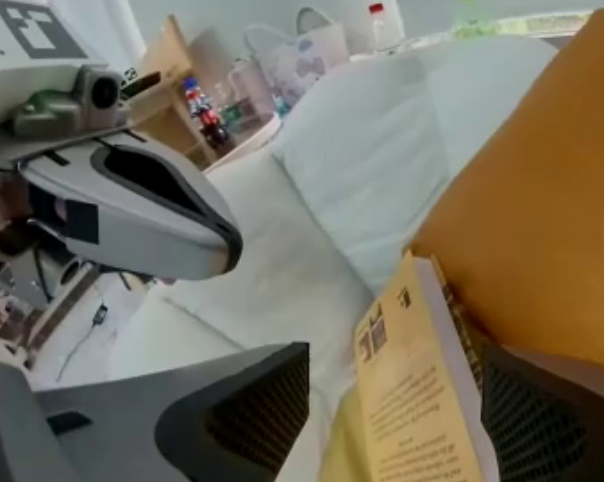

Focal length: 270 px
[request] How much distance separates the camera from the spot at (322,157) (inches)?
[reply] 12.9
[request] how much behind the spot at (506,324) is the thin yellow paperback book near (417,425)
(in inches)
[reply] 0.9
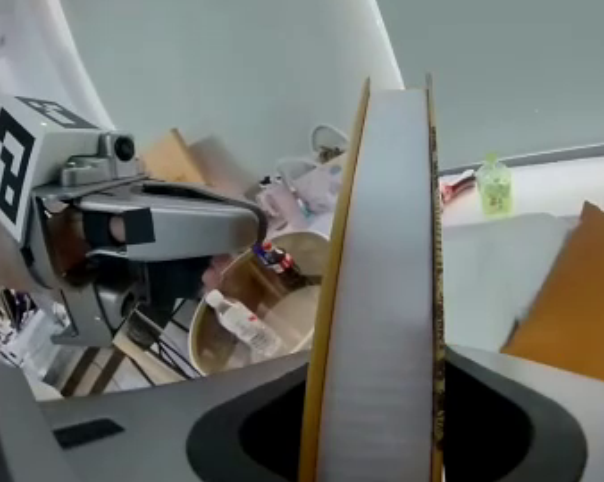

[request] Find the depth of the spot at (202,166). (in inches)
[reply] 55.2
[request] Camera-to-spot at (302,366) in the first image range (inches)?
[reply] 3.7
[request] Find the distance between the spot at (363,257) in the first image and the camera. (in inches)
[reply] 13.2
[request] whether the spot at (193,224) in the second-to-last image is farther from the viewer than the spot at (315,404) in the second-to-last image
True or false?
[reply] False
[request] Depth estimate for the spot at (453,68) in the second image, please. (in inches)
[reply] 21.5
